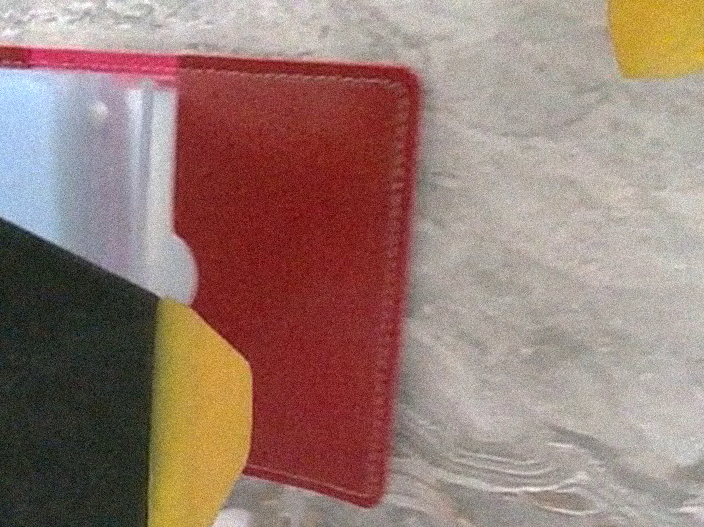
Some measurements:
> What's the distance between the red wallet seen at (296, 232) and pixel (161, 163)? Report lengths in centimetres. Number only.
4
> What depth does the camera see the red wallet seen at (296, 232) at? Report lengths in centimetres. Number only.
19
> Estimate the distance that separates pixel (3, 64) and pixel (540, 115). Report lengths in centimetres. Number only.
13
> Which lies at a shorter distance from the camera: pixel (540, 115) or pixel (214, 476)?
pixel (214, 476)
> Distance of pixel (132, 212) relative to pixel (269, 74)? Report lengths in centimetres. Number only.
5
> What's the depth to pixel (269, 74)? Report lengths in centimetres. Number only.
18
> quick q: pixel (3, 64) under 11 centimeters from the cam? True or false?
false
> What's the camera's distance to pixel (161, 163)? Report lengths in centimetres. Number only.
19
